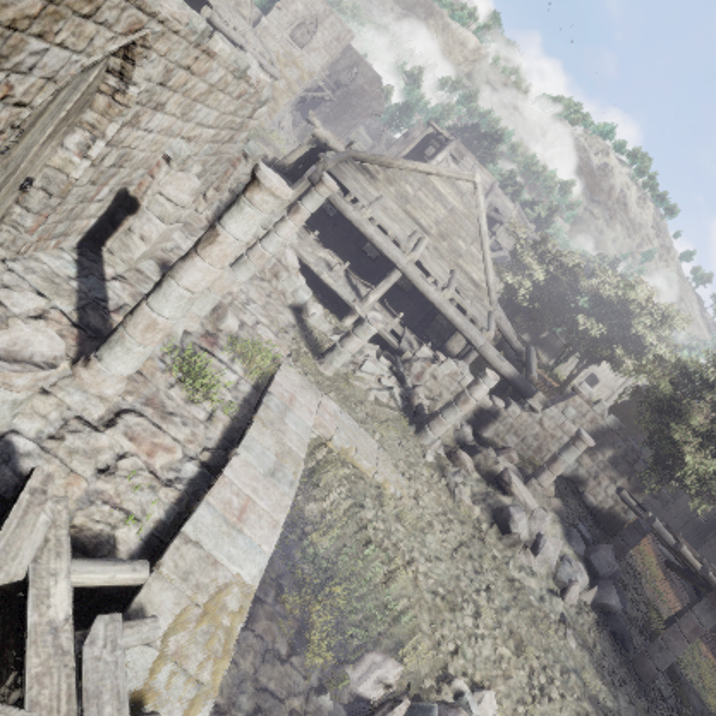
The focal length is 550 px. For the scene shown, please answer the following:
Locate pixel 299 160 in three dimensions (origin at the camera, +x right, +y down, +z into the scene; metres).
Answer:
(-2.87, -10.13, 27.30)

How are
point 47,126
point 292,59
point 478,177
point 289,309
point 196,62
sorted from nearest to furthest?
point 47,126 < point 196,62 < point 289,309 < point 478,177 < point 292,59

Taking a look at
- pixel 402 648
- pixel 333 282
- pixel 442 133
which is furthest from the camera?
pixel 442 133

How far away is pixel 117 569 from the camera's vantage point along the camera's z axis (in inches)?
241

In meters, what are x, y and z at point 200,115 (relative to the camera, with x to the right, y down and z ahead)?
(-3.08, -4.83, 10.72)

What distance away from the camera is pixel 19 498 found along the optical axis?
18.4 ft

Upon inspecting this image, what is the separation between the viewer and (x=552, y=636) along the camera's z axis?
12.7m

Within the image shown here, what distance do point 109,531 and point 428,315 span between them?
16.5 meters

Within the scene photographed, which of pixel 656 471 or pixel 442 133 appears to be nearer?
pixel 656 471

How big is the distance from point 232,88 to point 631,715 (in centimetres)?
1593

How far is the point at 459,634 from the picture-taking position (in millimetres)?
11039

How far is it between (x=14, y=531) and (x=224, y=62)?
26.0 feet

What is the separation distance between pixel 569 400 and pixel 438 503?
701 cm

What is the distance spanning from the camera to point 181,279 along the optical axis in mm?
7765

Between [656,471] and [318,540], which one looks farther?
[656,471]

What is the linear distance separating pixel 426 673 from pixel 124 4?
1065 cm

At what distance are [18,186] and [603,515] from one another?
1946 cm

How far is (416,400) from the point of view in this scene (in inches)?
683

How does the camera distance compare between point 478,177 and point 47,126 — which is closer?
point 47,126

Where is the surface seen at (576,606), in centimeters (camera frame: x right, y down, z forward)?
(548, 606, 1401)

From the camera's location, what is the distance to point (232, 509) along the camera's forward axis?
8207mm

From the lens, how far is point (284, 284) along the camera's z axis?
57.5 ft

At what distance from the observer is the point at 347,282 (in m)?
20.5
